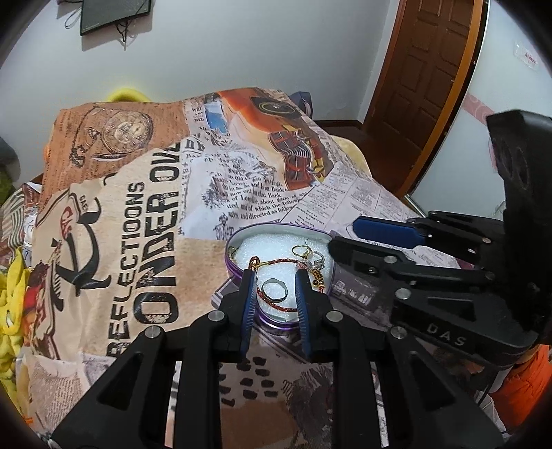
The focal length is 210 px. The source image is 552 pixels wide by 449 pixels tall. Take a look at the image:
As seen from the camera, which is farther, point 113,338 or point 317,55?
point 317,55

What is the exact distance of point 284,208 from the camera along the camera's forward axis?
26.0cm

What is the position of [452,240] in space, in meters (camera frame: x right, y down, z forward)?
(0.122, 0.012, 0.109)

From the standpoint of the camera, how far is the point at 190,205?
21.6 cm

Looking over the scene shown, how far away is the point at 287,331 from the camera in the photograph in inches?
6.53

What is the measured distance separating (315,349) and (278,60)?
156.1 cm

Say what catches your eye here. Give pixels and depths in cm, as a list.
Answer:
- gold clasp (257, 264): 18.1 cm
- printed newspaper-pattern bedspread (144, 214): 20.9 cm

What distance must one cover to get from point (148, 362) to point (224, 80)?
1.424 meters

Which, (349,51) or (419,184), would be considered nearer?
(419,184)

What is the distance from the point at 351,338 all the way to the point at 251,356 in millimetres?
116

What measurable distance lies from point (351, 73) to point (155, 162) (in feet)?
6.288

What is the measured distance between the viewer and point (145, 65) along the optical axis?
75.4cm

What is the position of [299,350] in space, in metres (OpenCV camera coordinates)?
(0.019, 0.106, 0.153)

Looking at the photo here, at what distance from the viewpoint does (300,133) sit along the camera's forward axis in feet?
1.543

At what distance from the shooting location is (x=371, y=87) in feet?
5.301

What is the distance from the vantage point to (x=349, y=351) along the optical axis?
0.189 feet

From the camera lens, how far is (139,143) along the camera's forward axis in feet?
1.193

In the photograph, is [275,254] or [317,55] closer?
[275,254]
